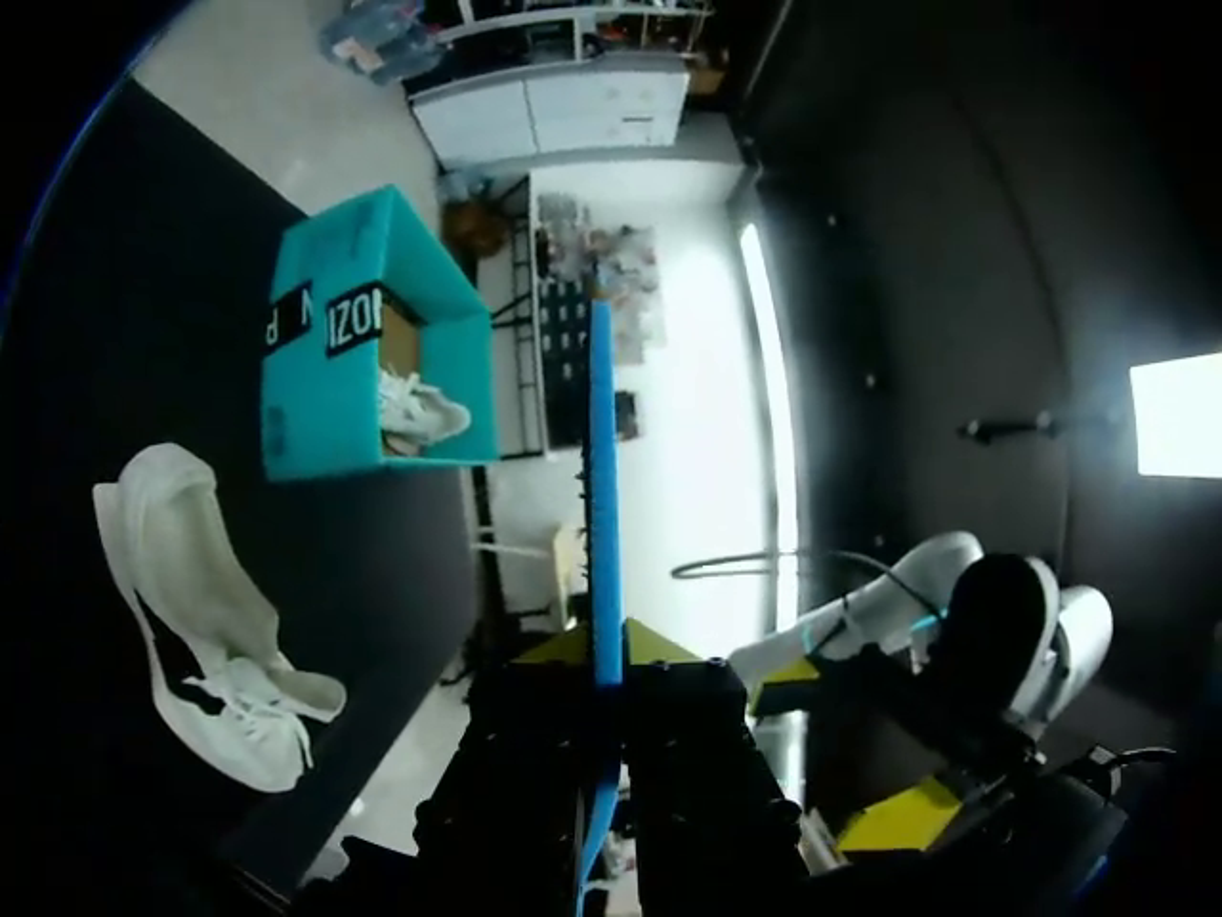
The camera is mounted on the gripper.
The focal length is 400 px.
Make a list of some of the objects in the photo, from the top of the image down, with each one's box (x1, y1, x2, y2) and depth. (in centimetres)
turquoise shoe box: [262, 187, 498, 481], 28.2 cm
white shoe: [378, 369, 472, 447], 49.0 cm

